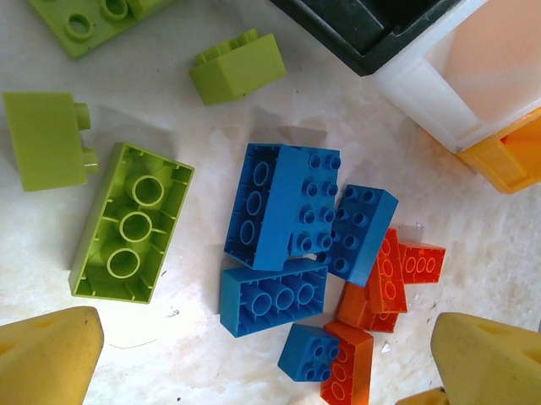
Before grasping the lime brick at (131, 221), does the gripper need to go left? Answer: Yes
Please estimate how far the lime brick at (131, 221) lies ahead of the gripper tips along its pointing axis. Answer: 0.056 m
